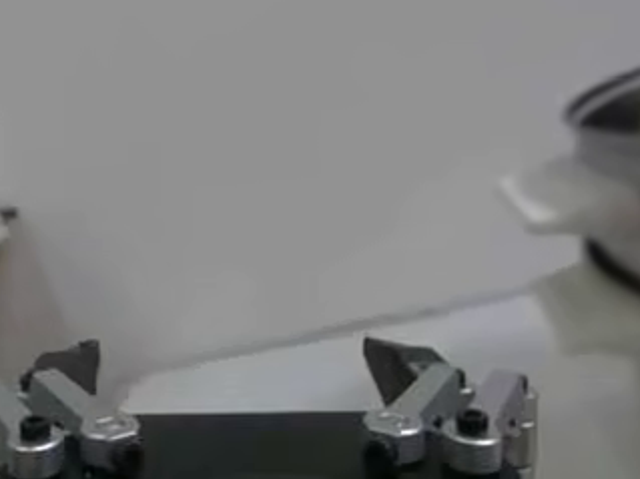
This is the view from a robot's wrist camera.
> Find the real distance, not the image one, between the spot at (281, 347) and the spot at (546, 259). (Unit: metres) A rough figure will do.
Roughly 0.28 meters.
> How far is the spot at (3, 141) from me, looking through this camera? (Unit: metres) A rough figure will do.
Roughly 0.68 meters.
> does the spot at (388, 197) sit further than 1 meter away from the lens
Nope.
> From where this photo was taken, how far away is the spot at (546, 259)? (Unit: metres) A rough figure will do.
Roughly 0.70 meters.
